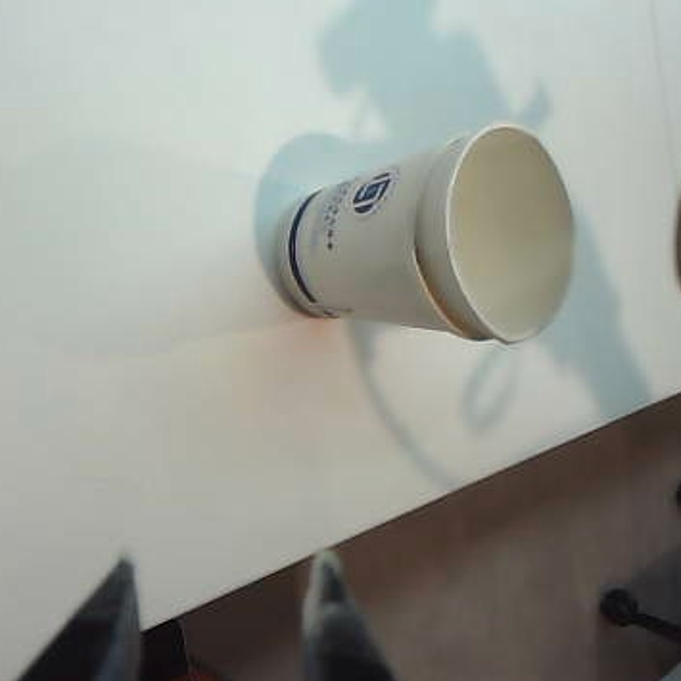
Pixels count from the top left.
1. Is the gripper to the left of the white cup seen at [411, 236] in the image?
yes
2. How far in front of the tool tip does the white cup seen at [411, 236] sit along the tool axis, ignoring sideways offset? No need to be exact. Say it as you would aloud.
eight inches
